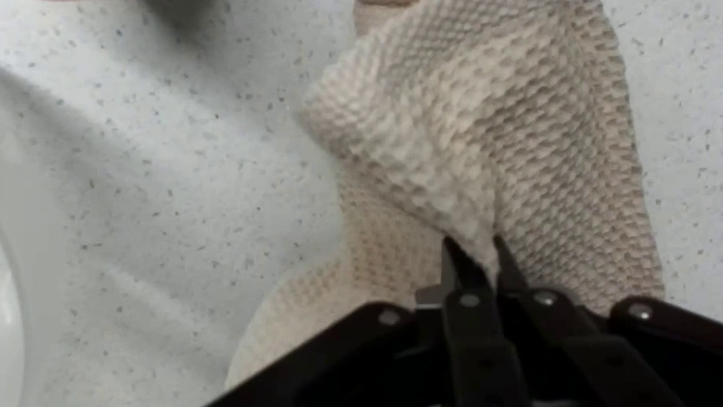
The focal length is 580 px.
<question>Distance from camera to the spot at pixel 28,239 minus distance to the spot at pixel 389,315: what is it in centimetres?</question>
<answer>5.6</answer>
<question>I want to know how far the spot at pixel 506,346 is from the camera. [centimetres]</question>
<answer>9.8</answer>
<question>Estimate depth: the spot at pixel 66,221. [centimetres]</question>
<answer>25.2</answer>
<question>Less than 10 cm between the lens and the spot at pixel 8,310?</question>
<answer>no</answer>
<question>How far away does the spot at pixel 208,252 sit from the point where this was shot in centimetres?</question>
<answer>25.9</answer>
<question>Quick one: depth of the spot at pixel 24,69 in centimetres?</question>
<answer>23.1</answer>
